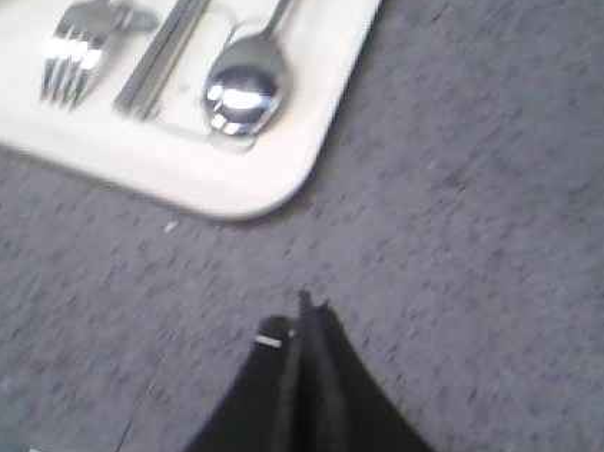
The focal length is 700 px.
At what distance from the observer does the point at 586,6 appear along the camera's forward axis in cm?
34.8

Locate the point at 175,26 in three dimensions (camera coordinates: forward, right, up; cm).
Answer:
(33.3, -6.1, 9.6)

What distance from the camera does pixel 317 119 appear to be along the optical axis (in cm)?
31.0

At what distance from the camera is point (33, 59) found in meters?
0.322

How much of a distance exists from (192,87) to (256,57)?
0.033 m

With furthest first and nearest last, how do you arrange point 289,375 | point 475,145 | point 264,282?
1. point 475,145
2. point 264,282
3. point 289,375

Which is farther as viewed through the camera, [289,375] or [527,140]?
[527,140]

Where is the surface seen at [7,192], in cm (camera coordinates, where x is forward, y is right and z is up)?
(29.3, -12.3, 1.4)

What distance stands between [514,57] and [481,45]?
0.016m

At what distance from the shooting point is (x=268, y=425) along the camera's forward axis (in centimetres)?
8.2

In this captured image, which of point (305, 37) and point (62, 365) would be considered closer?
point (62, 365)

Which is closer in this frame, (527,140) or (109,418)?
(109,418)

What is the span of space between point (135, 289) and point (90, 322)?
0.79 inches

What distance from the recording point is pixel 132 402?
0.843 feet

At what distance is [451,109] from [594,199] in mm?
71

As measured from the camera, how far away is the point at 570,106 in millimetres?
320

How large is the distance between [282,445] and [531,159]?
0.838ft

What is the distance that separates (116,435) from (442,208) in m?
0.154

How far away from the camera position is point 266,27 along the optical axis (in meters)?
0.331

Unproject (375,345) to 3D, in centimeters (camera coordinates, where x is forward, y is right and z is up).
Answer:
(26.9, 2.8, -4.4)

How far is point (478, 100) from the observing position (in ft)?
1.052

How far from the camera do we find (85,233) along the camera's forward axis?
0.286m

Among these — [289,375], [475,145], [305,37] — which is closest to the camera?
[289,375]
